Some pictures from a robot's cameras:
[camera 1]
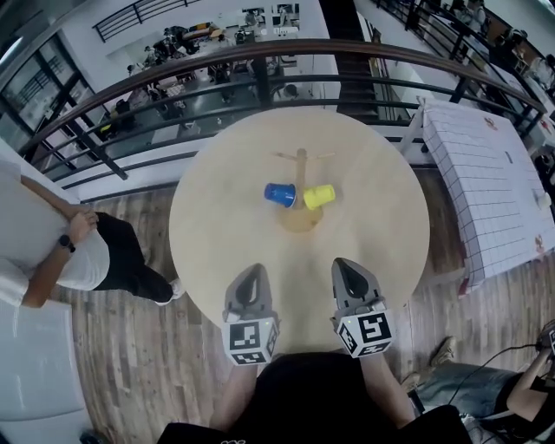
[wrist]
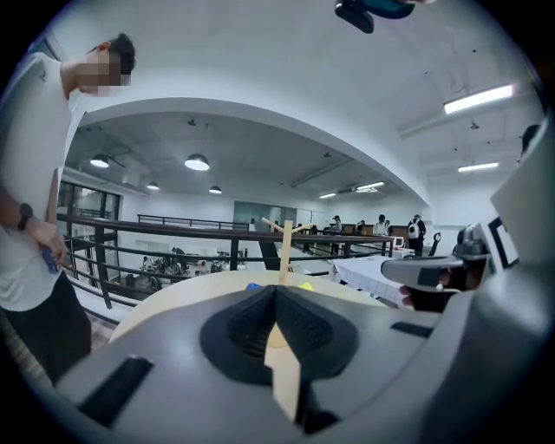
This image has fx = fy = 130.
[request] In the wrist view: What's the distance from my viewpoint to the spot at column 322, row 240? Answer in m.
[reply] 1.28
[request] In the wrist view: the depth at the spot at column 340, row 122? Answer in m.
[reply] 1.35
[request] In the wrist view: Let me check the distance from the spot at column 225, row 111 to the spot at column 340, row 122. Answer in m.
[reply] 1.38
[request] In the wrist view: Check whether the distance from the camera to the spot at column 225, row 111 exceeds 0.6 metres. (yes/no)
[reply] Yes
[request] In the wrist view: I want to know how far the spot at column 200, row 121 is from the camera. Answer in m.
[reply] 2.24
